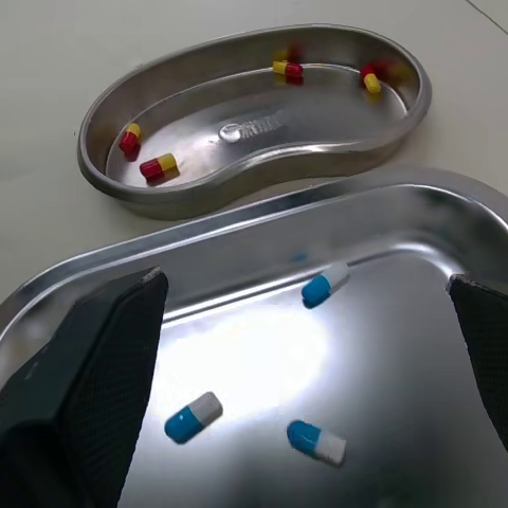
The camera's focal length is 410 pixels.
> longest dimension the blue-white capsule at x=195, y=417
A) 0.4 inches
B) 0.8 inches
B
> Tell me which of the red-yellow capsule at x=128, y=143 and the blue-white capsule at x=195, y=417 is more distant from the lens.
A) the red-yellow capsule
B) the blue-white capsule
A
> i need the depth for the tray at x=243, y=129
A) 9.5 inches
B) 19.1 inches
A
